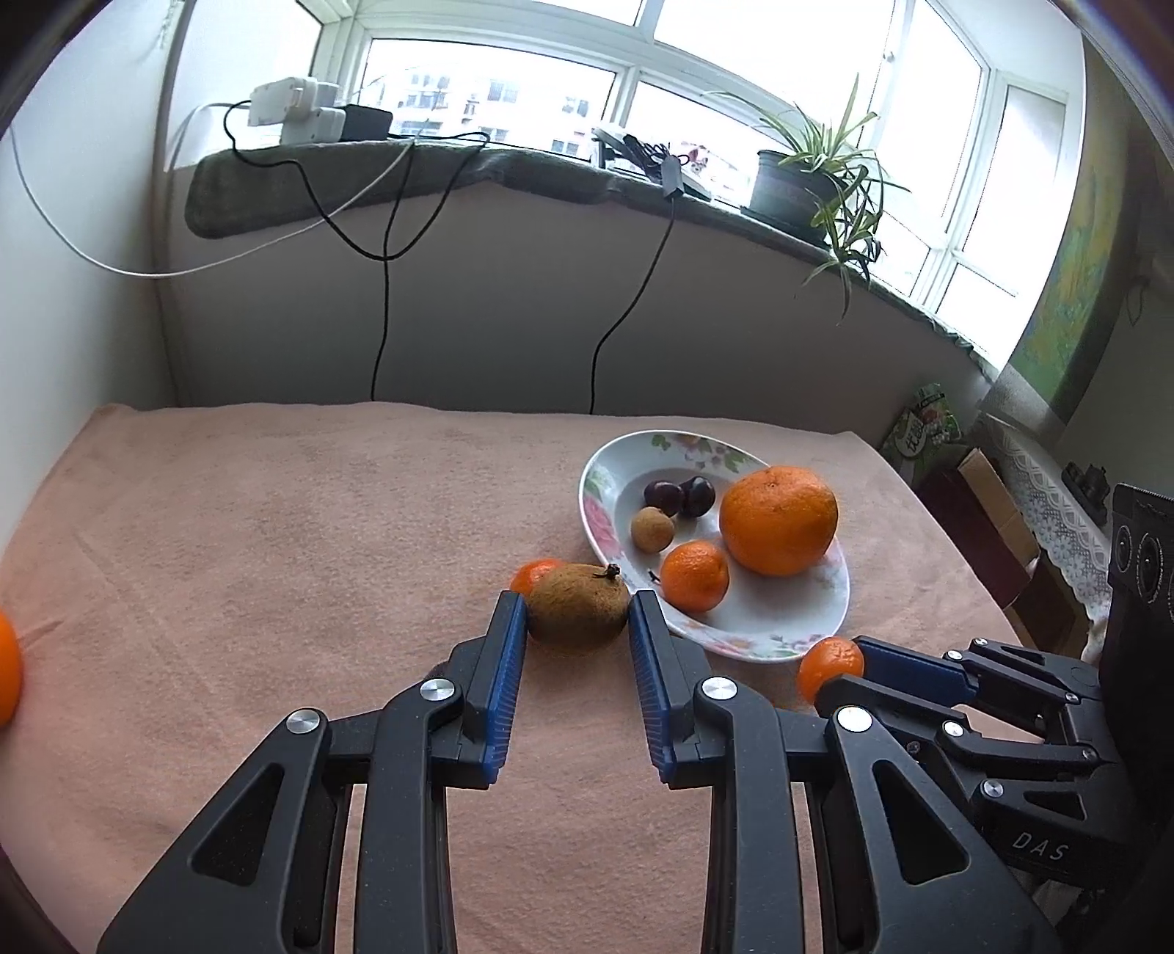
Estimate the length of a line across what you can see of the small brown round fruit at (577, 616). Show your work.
Real size ≈ 2.5 cm
Edges: (577, 564), (577, 653)
Apparent size = 653 - 564 = 89 px
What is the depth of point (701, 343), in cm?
51.1
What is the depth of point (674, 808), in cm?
15.2
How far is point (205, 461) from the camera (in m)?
0.224
